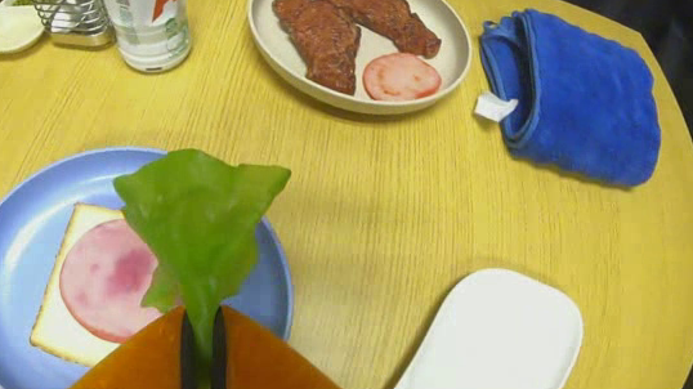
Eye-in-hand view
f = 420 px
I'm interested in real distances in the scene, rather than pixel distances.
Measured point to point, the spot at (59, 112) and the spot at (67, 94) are 2.3 centimeters apart.
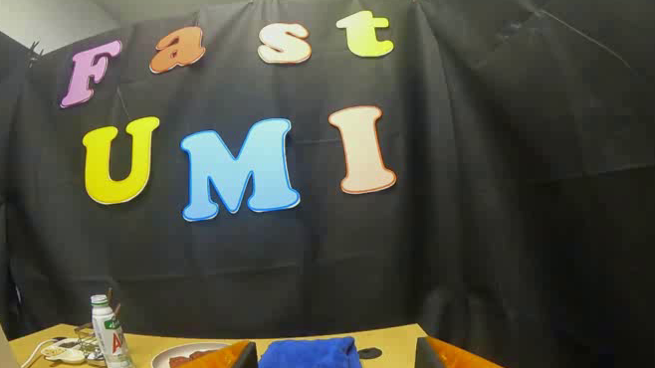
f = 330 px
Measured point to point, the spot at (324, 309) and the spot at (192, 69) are 100.6 centimeters apart.
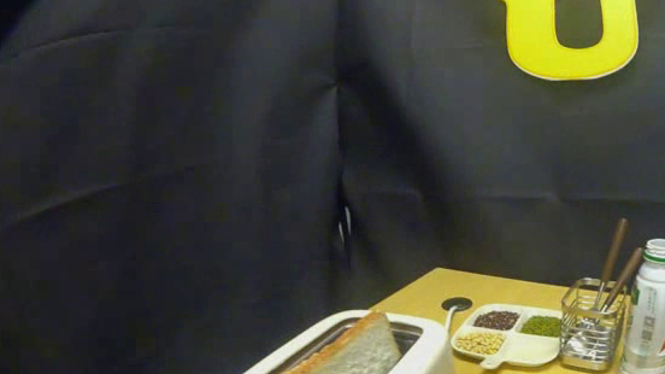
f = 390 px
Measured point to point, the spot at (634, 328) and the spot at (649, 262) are 9.2 centimeters apart.
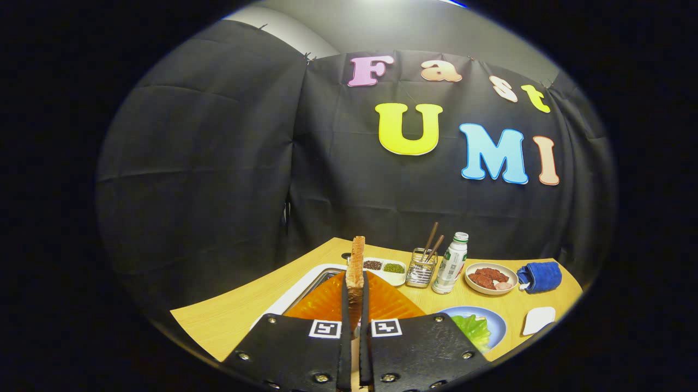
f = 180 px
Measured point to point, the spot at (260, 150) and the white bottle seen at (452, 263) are 91.9 centimeters apart.
